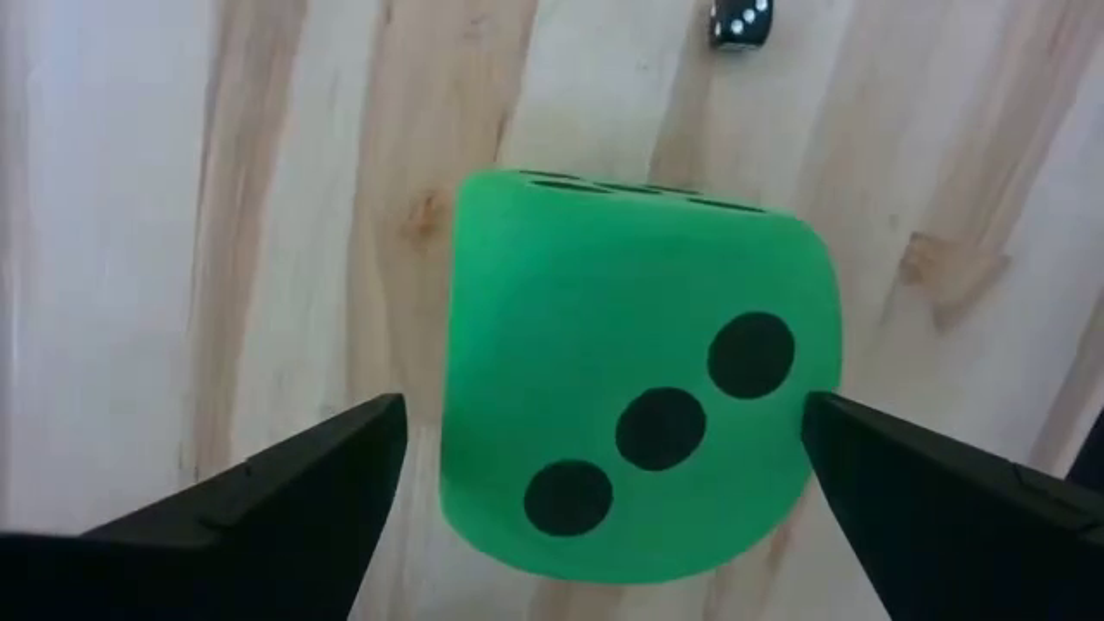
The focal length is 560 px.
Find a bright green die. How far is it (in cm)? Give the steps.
Pixel: (646, 321)
Edge pixels: (448, 370), (808, 392)
Size in pixels = sqrt((808 - 448)**2 + (392 - 370)**2) = 361 px
Actual size ~ 6.9 cm
Distance = focal length * actual size / size in pixels = 560 * 6.9 / 361 = 10.7 cm
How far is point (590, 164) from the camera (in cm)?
16.9
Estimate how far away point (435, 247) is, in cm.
17.4
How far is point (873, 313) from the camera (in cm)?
18.7
